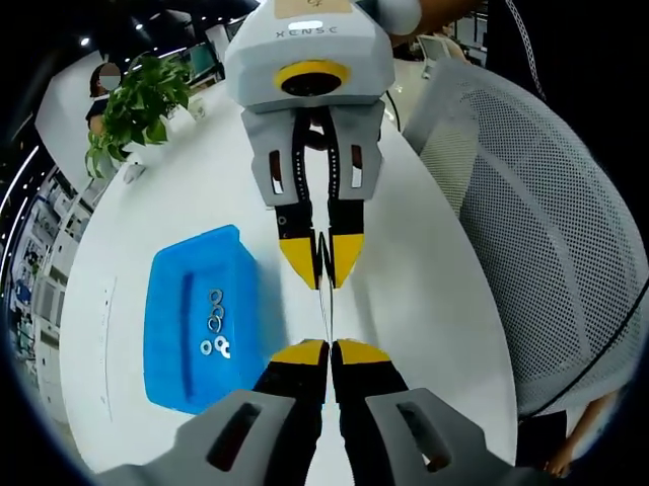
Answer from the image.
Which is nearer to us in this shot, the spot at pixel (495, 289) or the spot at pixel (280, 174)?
The spot at pixel (280, 174).
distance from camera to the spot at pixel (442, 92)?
8.7 inches.
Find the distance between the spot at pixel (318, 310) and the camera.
7.3 inches.
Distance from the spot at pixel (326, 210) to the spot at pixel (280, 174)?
4.9 inches.
